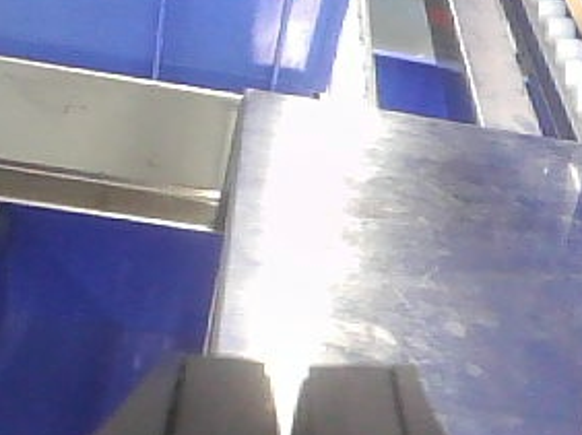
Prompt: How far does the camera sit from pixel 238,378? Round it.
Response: 4in

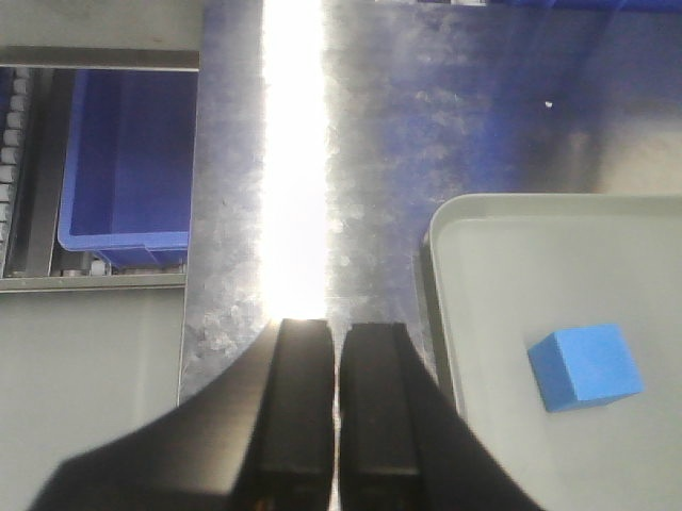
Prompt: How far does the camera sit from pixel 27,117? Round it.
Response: 41in

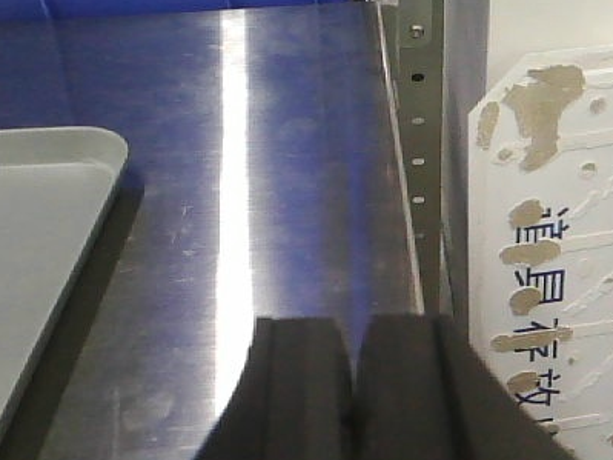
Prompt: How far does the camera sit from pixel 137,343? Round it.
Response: 11in

